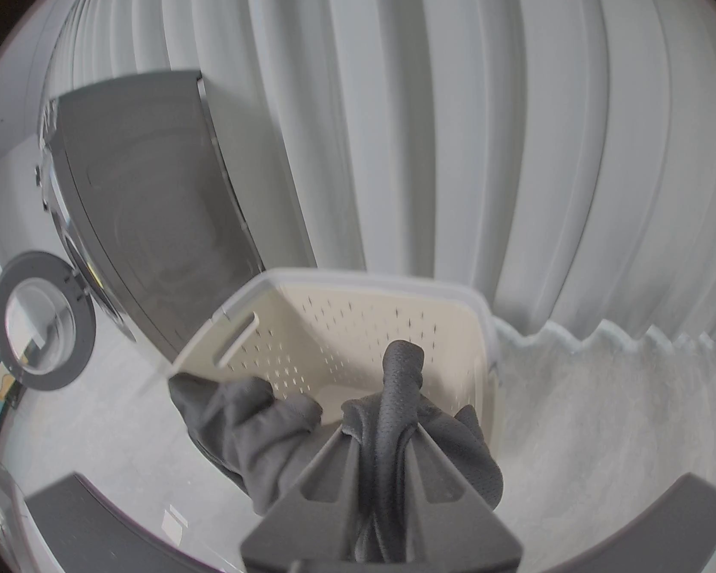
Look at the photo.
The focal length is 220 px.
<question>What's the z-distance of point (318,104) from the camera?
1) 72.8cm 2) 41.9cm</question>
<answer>2</answer>
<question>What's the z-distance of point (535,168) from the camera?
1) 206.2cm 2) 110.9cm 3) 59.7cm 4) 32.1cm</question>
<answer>4</answer>
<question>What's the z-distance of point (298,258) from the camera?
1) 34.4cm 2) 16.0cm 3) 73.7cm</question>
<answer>3</answer>
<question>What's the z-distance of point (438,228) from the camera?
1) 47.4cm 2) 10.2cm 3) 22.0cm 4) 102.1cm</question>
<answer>1</answer>
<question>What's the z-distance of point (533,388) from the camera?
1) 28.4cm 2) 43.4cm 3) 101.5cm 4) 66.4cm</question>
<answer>2</answer>
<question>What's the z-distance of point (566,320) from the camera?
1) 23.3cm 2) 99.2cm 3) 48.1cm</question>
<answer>3</answer>
